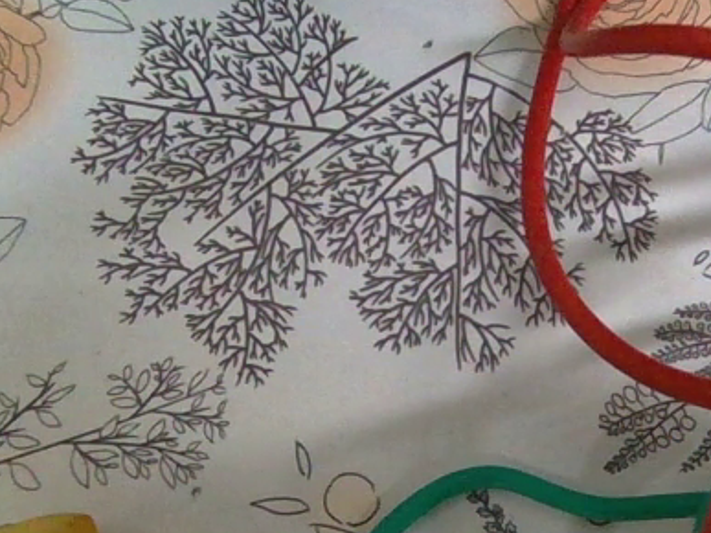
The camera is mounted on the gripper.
Question: Measure how far the surface at (401, 436) and the surface at (441, 96) are from each other.
Answer: Approximately 0.051 m

Question: What's the camera depth reading for the surface at (401, 436)?
Answer: Approximately 0.098 m

Question: The surface at (441, 96) is how far from the camera?
Answer: Approximately 0.108 m

